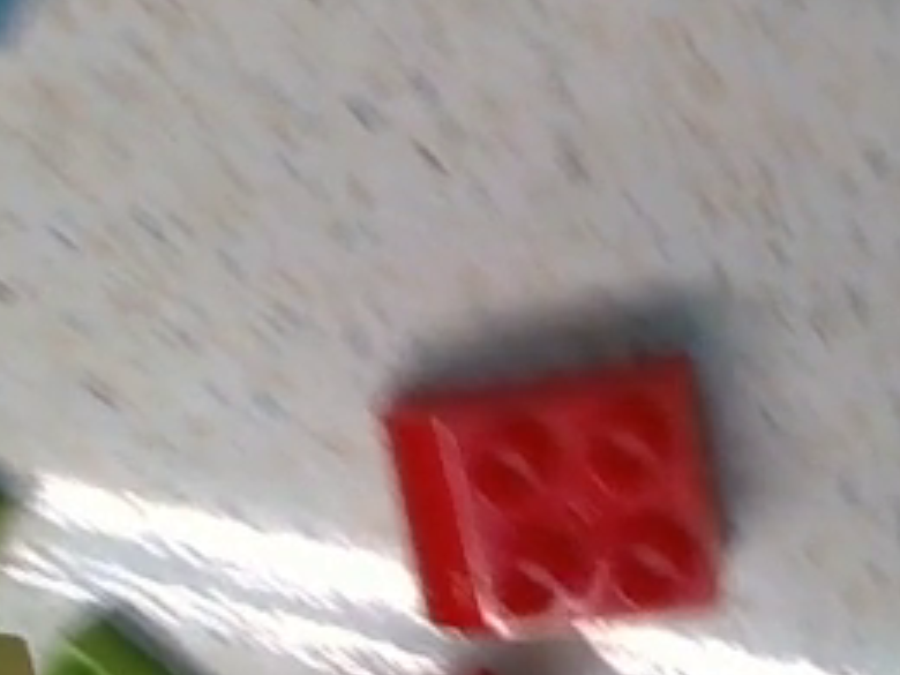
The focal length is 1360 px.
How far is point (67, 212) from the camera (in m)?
0.217
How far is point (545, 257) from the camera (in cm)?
19.8
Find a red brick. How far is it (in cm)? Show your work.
Pixel: (559, 489)
Endpoints: (407, 520), (715, 476)
Size in pixels = √((715 − 407)² + (520 − 476)²) = 311 px
True size ≈ 4.4 cm
Distance from the camera = focal length × true size ÷ size in pixels = 1360 × 4.4 ÷ 311 = 19.2 cm
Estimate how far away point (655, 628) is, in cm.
20.1
